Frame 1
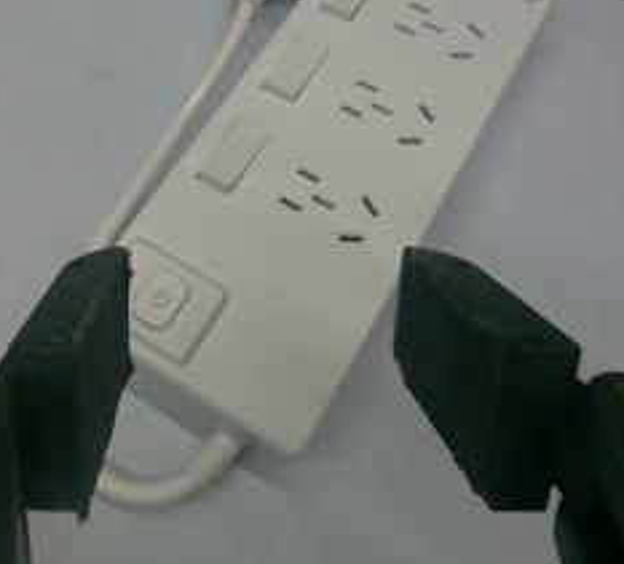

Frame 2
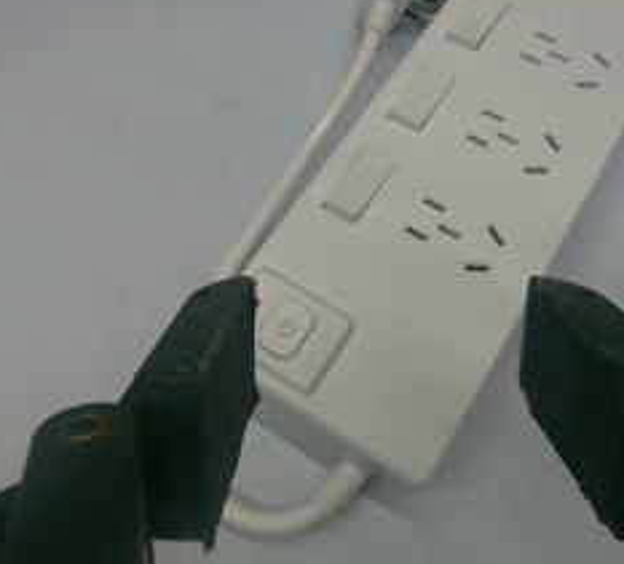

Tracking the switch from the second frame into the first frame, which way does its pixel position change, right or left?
Left
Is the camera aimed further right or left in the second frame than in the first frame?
Left
